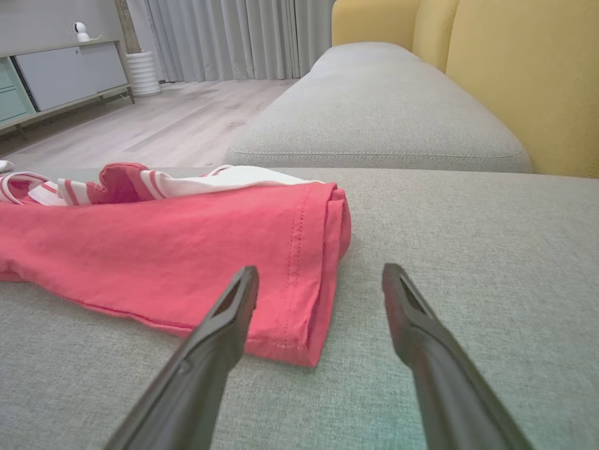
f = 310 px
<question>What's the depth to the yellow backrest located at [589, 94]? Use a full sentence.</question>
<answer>In this image, the depth of the yellow backrest located at [589, 94] is roughly 424mm.</answer>
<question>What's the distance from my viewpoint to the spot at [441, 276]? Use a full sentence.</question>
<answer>The camera sees the spot at [441, 276] at a depth of 185mm.</answer>
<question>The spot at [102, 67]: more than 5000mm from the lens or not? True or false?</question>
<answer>false</answer>
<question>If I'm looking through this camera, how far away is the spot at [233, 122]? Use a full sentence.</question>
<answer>The camera depth at the spot at [233, 122] is 2056mm.</answer>
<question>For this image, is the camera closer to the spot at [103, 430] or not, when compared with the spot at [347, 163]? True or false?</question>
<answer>true</answer>
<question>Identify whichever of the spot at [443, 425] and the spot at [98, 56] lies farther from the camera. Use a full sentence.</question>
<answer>Out of the spot at [443, 425] and the spot at [98, 56], the one further from the camera is the spot at [98, 56].</answer>
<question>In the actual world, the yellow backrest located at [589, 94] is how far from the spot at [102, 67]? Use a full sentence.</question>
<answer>Between the yellow backrest located at [589, 94] and the spot at [102, 67], the distance is 2990mm.</answer>
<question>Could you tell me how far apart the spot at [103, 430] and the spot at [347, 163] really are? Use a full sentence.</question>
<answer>The real-world distance between the spot at [103, 430] and the spot at [347, 163] is approximately 473mm.</answer>
